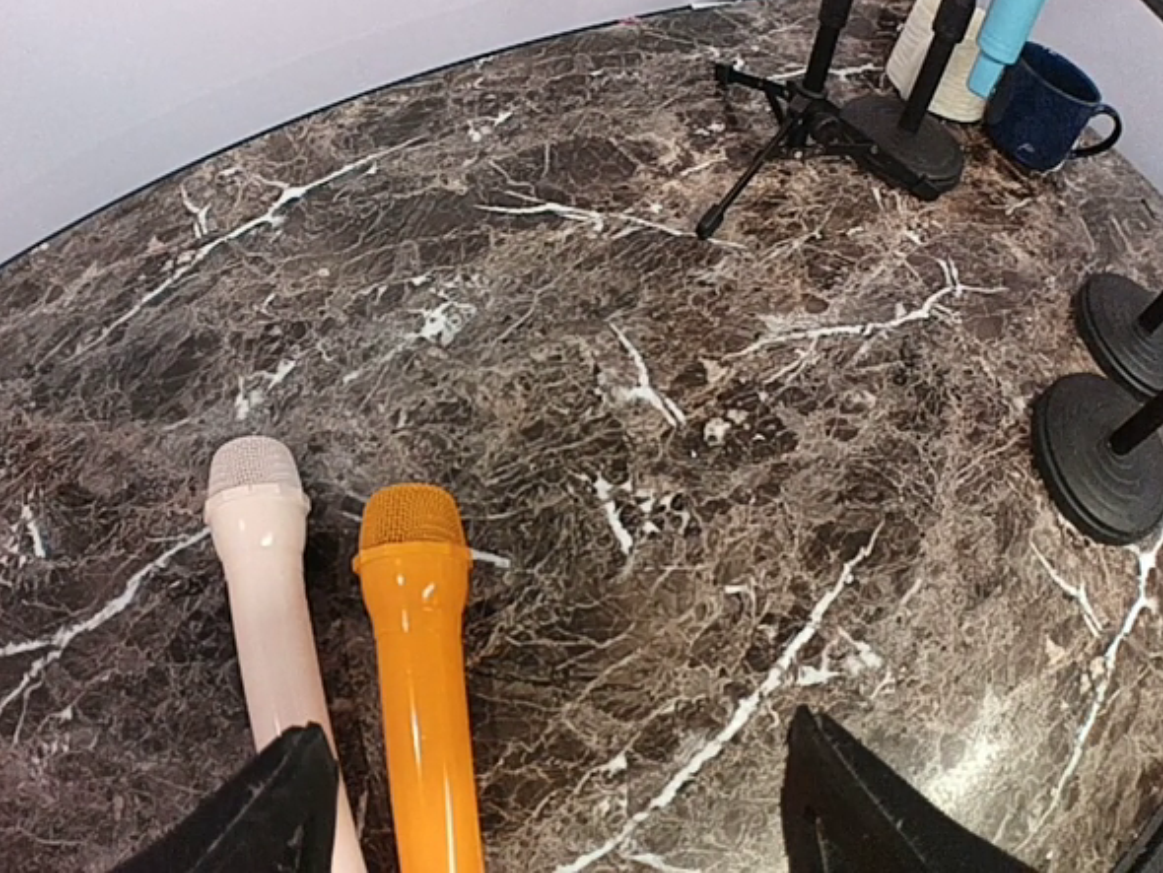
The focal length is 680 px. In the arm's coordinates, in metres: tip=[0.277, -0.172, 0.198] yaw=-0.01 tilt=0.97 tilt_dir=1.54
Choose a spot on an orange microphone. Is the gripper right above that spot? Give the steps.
Orange microphone: at (412, 562)
Where the gripper would land: (545, 772)
Offset right in the image ≈ -0.051 m
Offset up in the image ≈ 0.079 m
Image right, in the arm's axes = (cos(yaw), sin(yaw)) = (cos(-0.01), sin(-0.01)) = (1.000, -0.010)
Image up, in the arm's axes = (-sin(yaw), cos(yaw)) = (0.010, 1.000)
Move = offset right · image right + offset up · image up = -0.051 · (1.000, -0.010) + 0.079 · (0.010, 1.000) = (-0.050, 0.080) m
New position = tip + move = (0.277, -0.172) + (-0.050, 0.080) = (0.227, -0.092) m
Length of the move = √((-0.050)² + 0.080²) = 0.094 m
Lined up (within 0.02 m)? 0.094 ≥ 0.02, so no
